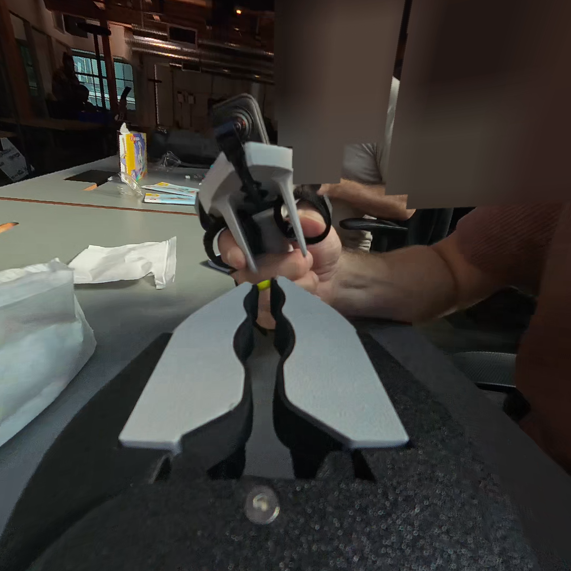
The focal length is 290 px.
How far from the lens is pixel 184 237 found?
0.543 metres

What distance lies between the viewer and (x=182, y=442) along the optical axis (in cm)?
6.0

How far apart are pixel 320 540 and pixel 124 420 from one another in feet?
0.158

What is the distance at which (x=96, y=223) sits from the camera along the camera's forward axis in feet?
1.789

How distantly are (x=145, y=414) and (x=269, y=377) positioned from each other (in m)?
0.191

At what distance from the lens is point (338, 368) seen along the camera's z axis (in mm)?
81

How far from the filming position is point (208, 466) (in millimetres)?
68

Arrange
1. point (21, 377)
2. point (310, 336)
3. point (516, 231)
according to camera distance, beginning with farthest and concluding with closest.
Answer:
point (516, 231) → point (21, 377) → point (310, 336)

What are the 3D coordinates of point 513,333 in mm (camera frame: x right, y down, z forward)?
(1481, 327, 2016)

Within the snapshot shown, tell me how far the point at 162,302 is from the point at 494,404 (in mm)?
345

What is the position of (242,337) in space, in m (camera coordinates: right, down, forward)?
(-0.015, 0.018, 0.096)

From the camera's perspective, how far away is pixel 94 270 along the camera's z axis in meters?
0.356

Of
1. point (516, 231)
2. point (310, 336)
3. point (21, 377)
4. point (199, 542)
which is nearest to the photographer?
point (199, 542)

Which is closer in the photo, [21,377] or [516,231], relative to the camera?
[21,377]

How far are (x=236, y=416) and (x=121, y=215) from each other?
0.670m

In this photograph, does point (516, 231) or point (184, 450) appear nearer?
point (184, 450)

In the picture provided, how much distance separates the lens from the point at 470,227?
1.242 feet

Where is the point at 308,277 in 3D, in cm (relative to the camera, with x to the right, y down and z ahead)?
(1.7, -0.5, 22.7)

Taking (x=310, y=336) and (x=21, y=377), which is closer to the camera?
(x=310, y=336)

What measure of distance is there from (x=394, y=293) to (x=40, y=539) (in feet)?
1.159

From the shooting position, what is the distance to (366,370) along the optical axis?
8.1cm

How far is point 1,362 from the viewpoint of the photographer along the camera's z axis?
0.518 feet

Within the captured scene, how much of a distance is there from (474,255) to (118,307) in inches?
16.52
